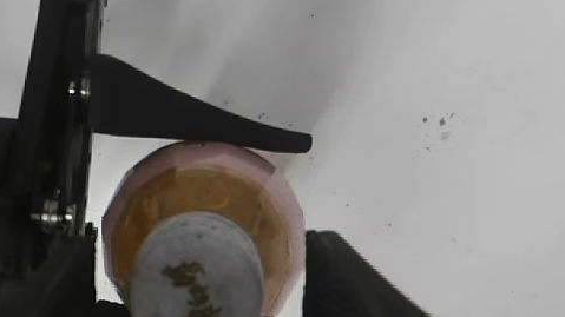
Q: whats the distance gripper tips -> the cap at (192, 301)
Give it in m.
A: The gap between the jaw tips and the cap at (192, 301) is about 0.005m.
